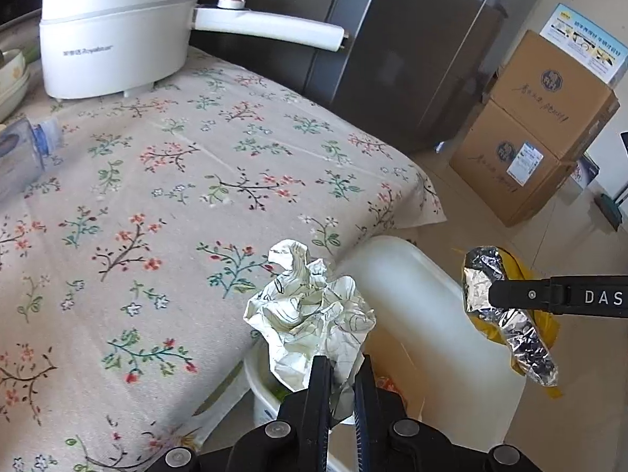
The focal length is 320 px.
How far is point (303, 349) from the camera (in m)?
0.132
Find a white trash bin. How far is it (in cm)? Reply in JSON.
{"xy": [421, 291], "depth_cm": 35.9}
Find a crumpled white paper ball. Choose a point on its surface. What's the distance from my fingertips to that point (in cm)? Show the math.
Where the fingertips would meet: pixel (342, 367), depth ~ 13.1 cm
Crumpled white paper ball: pixel (308, 315), depth ~ 13.6 cm
Forward = object depth - fingertip depth = 13.6 - 13.1 = 0.5 cm
Right of the fingertips ~ -1.5 cm
Down from the fingertips ~ -2.1 cm
Straight-line distance = sqrt(forward**2 + right**2 + down**2) = sqrt(0.5**2 + (-1.5)**2 + (-2.1)**2) = 2.6 cm
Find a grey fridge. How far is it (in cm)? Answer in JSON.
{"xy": [406, 32], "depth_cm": 46.5}
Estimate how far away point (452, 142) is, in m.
1.169
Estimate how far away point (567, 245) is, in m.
1.179
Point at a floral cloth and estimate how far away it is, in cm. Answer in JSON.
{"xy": [142, 222], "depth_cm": 19.5}
